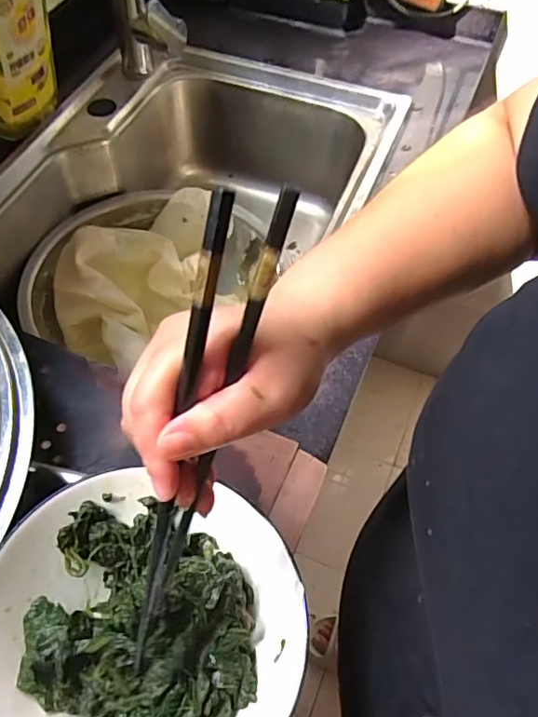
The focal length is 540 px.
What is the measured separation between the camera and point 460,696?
0.607 ft

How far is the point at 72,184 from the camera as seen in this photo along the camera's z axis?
757 millimetres

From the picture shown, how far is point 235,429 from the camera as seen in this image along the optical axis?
0.716 feet

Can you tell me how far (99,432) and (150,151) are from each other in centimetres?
54.8

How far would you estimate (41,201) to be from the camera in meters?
0.75

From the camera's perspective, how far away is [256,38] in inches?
36.27

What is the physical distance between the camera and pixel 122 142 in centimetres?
78.2

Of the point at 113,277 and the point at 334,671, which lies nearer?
the point at 113,277

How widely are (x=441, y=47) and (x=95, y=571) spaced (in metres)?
0.88

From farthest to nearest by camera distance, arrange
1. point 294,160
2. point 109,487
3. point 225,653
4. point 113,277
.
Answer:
point 294,160, point 113,277, point 109,487, point 225,653

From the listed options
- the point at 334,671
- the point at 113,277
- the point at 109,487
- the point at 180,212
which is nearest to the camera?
the point at 109,487

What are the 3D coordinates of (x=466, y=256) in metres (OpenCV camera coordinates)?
(0.106, -0.053, 0.313)

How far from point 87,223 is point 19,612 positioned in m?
0.56

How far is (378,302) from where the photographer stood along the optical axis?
0.28 meters

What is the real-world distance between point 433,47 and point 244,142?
1.004ft

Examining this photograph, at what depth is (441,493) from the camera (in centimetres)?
21.4

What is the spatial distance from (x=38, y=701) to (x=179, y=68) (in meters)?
0.83

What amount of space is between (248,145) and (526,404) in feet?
2.61

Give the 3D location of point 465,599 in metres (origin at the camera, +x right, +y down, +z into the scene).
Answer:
(0.070, 0.087, 0.193)

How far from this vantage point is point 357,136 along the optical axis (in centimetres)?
76.4

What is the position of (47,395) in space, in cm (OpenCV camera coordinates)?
(-19.5, 3.4, 46.1)

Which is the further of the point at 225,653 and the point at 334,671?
the point at 334,671

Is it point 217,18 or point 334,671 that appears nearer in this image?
point 217,18
